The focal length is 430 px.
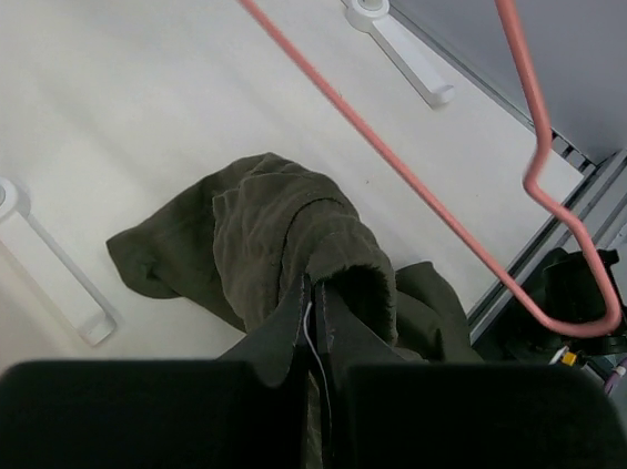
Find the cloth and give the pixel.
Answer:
(265,212)

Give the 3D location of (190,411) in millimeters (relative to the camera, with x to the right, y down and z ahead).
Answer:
(-9, 13, 32)

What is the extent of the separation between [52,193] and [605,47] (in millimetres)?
680

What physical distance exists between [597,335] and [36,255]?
506 mm

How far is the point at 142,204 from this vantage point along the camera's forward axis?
0.470 meters

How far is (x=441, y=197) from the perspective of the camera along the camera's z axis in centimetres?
52.7

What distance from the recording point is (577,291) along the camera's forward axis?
35.7 centimetres

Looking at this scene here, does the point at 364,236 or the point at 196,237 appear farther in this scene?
the point at 196,237

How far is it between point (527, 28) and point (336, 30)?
264 millimetres

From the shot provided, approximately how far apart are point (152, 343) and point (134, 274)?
0.069 meters

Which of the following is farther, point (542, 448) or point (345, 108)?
point (345, 108)

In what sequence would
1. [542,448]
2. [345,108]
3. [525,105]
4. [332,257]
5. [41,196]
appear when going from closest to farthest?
[542,448] < [332,257] < [41,196] < [345,108] < [525,105]

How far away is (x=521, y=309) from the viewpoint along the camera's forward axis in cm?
46.3

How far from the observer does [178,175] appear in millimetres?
490

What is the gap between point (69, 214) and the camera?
0.455 metres

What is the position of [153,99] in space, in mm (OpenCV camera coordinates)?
(-194, -164, 525)

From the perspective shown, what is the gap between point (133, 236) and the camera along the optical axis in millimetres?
432

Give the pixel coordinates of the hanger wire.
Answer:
(410, 176)

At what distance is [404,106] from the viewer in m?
0.574
